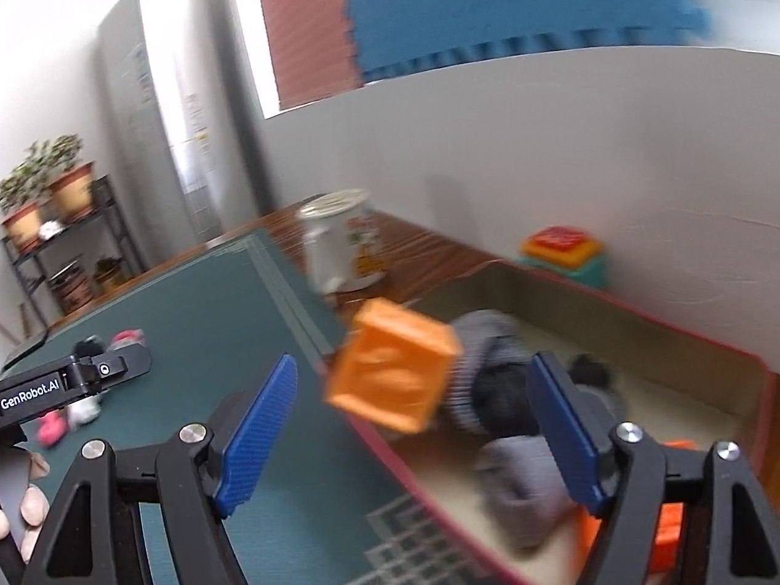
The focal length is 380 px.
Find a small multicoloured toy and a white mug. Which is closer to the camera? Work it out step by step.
Small multicoloured toy: at (566, 251), depth ≈ 29.9 cm
White mug: at (341, 240), depth ≈ 41.0 cm
Depths: 29.9 < 41.0
Closer: small multicoloured toy
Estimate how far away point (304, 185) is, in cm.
105.4
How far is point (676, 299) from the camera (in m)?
0.250
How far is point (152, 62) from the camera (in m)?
0.983
